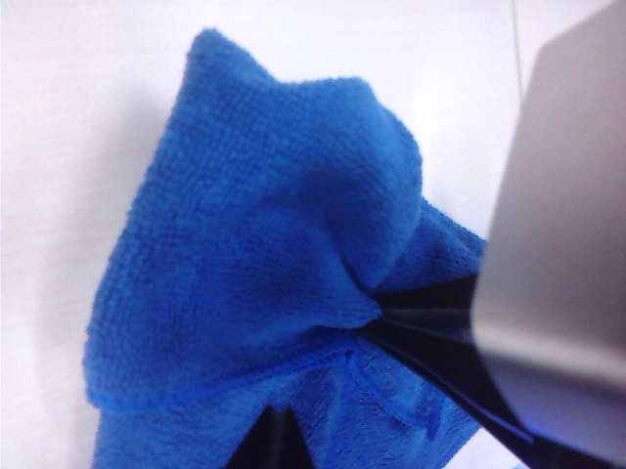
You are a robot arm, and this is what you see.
Looking at this photo, what's the depth of pixel (79, 314)? [inches] Digits only.
Answer: 5
what is distance of pixel (366, 48) to the camera
[inches] Digits only.
Answer: 7
What's the 3D distance pixel (79, 314) to pixel (271, 49)? [inches] Digits only.
Answer: 4
What's the distance from my viewpoint to pixel (549, 113)? [inches] Digits only.
Answer: 3
Of pixel (461, 140) and pixel (271, 49), which is a longer way from the camera?
Answer: pixel (461, 140)
Please tell me the depth of pixel (146, 211) as seen from the camera. [inches] Digits only.
Answer: 4
Need depth of pixel (307, 416) from the camera. [inches] Digits only.
Answer: 6
